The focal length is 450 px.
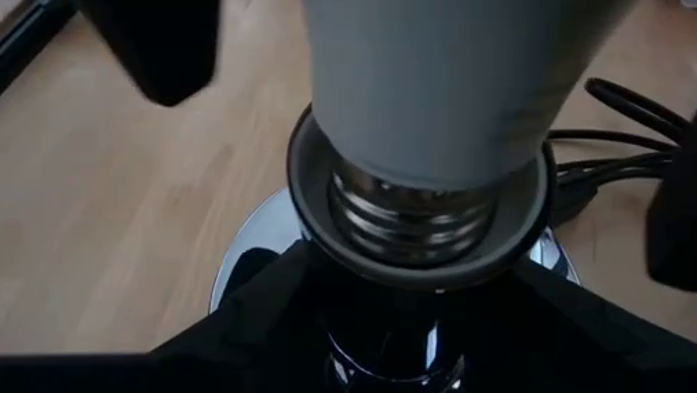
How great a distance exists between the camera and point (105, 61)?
0.37 meters

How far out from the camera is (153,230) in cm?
25.8

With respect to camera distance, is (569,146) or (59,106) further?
(59,106)

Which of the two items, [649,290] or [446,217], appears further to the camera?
[649,290]

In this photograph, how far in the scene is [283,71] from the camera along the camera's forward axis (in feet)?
1.08

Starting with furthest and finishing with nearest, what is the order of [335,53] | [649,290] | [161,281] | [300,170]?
[161,281], [649,290], [300,170], [335,53]

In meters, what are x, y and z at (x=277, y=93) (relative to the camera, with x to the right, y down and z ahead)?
(-0.050, -0.073, 0.314)

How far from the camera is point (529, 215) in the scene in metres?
0.08

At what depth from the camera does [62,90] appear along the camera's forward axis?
1.169 feet

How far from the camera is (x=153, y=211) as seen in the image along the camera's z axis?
0.27 m

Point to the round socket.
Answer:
[418,214]

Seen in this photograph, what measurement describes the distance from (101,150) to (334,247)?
286 millimetres

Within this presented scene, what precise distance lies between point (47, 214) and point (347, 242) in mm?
274

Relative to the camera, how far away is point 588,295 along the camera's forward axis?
0.249 ft

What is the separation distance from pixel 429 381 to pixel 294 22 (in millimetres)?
329

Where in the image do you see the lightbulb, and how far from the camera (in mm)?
[445,58], 49 mm

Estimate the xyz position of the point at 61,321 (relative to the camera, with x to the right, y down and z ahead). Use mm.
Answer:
(-147, 64, 232)

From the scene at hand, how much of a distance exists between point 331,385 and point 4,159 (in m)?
0.33

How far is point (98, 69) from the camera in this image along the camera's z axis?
367mm
